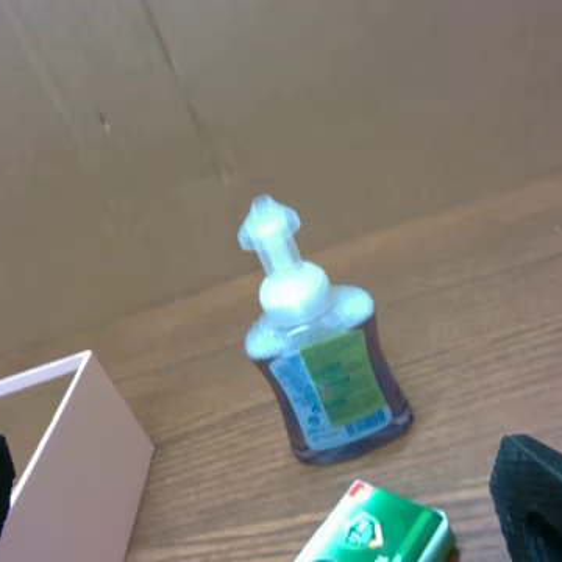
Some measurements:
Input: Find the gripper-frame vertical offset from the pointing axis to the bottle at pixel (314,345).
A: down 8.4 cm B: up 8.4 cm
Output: A
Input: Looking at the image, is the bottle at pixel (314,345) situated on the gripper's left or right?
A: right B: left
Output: A
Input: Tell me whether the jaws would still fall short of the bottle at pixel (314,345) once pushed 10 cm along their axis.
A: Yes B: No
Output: A
